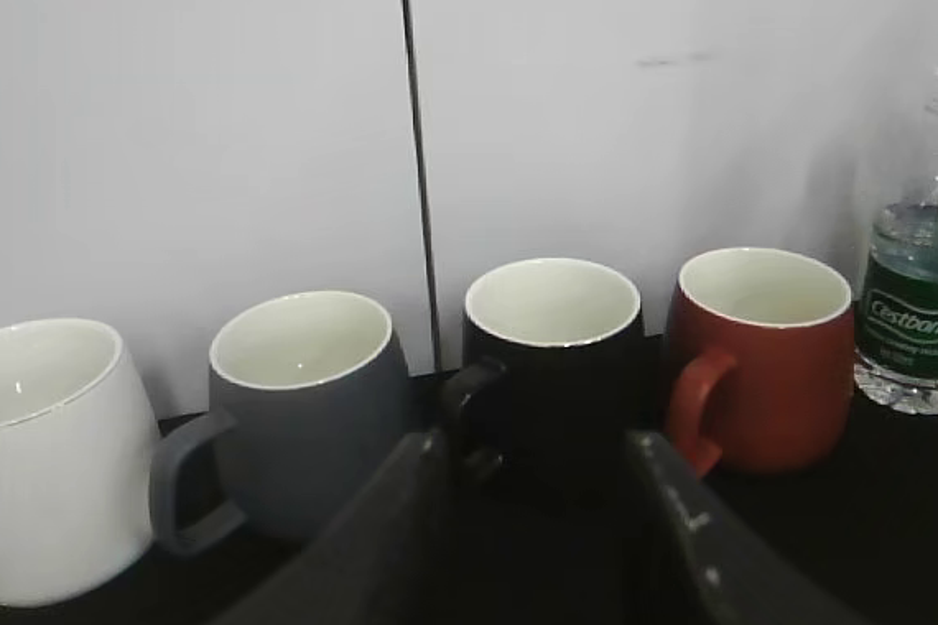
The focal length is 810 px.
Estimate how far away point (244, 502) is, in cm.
32.9
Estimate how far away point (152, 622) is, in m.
0.302
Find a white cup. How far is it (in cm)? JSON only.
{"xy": [71, 425], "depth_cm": 29.9}
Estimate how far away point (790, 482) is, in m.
0.352
